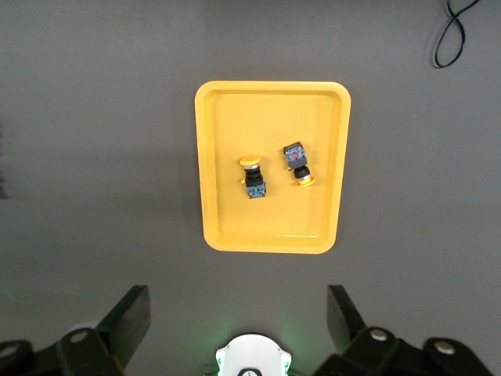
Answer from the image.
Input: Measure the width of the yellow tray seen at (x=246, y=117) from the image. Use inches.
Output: 10.4 in
